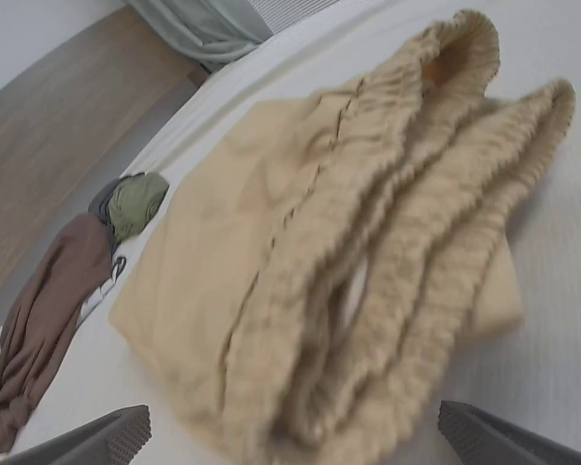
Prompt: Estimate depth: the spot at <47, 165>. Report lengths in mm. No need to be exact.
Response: 769 mm

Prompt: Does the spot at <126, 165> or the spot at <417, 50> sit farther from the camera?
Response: the spot at <126, 165>

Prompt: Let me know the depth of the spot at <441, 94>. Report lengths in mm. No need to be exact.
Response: 93 mm

